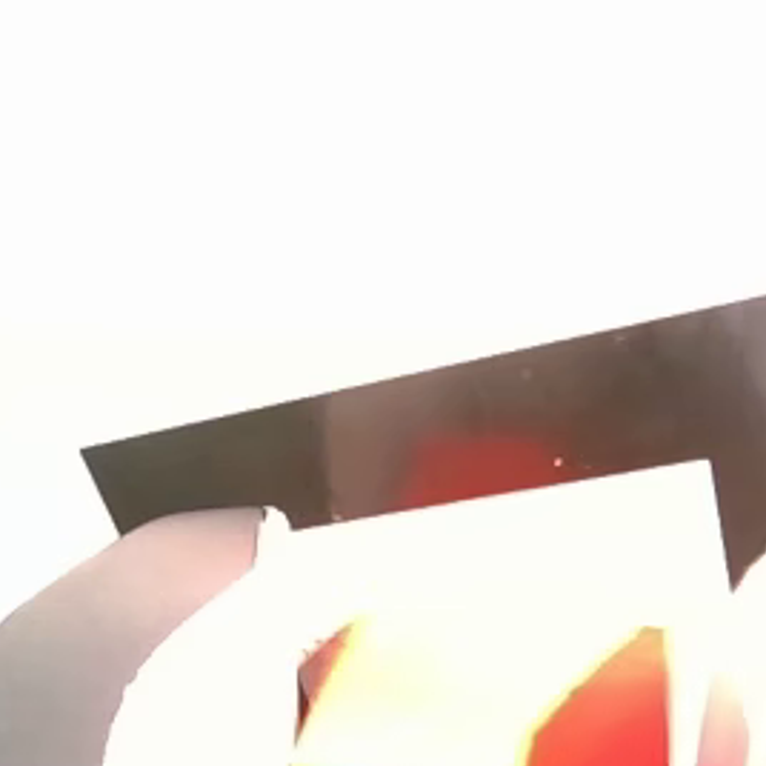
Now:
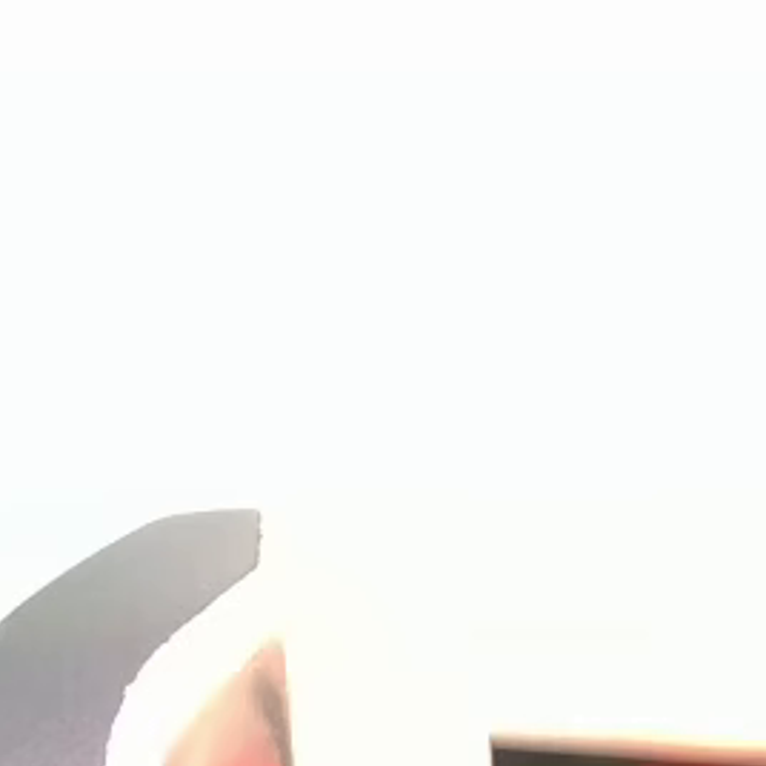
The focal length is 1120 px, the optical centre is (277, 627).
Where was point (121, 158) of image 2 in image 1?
out of view
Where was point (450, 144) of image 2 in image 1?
out of view
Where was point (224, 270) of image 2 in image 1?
out of view
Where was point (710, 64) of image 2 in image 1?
out of view
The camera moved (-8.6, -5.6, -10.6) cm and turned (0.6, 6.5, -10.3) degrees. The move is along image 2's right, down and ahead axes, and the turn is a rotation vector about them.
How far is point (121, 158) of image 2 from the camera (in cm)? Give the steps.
In image 1: out of view, so can't triangulate
Depth ≈ 20.8 cm
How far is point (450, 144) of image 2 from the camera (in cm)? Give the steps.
In image 1: out of view, so can't triangulate
Depth ≈ 19.1 cm
